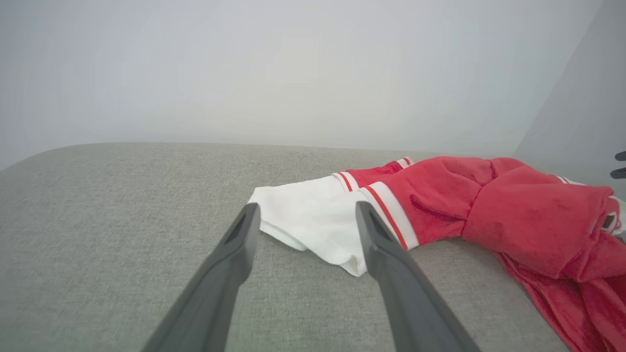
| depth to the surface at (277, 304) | 15.8 centimetres |
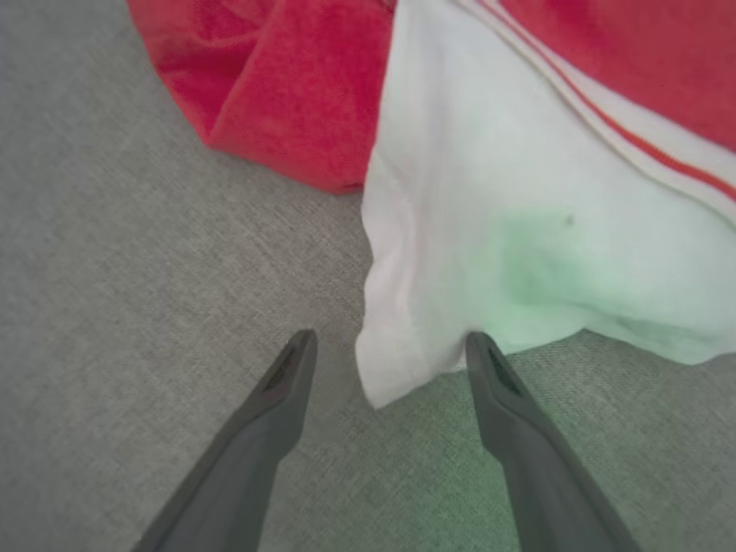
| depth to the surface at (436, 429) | 11.6 centimetres |
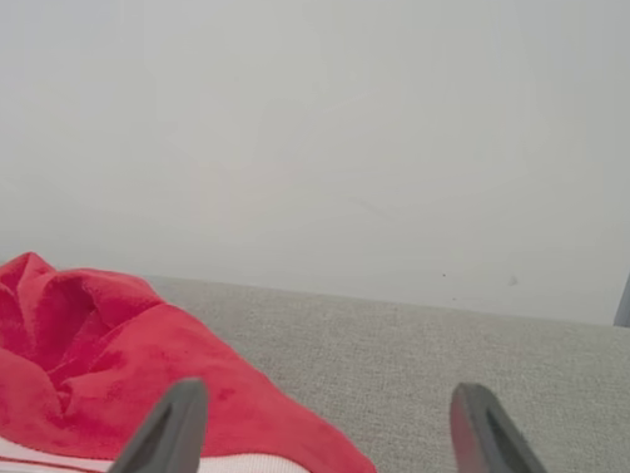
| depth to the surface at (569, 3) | 47.7 centimetres |
